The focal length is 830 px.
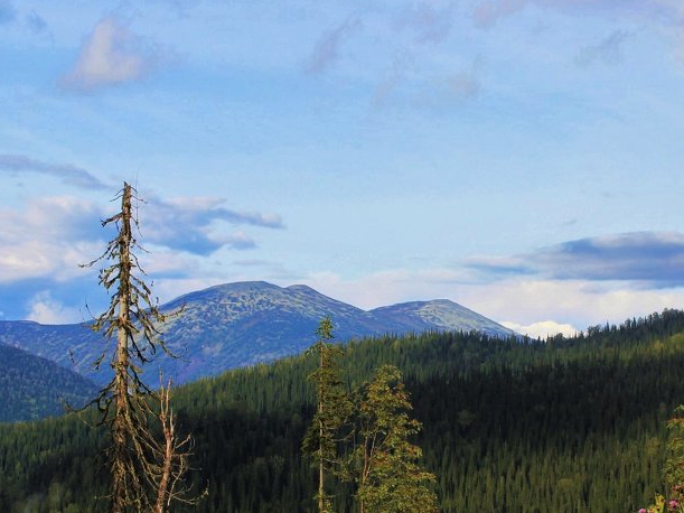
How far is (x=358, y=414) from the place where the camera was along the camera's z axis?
40591 millimetres

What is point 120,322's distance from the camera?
1829 cm

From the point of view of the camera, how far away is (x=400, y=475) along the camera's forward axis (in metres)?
35.2

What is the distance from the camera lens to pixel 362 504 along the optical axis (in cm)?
3501

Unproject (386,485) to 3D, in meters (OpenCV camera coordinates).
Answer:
(1.90, 9.61, 34.45)

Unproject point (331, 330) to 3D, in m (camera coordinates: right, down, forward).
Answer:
(-0.45, 3.62, 40.19)

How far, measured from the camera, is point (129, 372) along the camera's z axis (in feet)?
59.6

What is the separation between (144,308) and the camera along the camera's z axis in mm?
19057

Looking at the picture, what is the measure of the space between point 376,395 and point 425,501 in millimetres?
5062

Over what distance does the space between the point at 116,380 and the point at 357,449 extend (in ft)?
66.8

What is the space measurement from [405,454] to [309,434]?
6017 mm

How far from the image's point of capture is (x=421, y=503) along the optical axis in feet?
113

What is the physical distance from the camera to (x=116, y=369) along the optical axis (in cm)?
1809

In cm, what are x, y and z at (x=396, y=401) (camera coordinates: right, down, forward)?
(228, 597, 3391)

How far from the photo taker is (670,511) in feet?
25.3
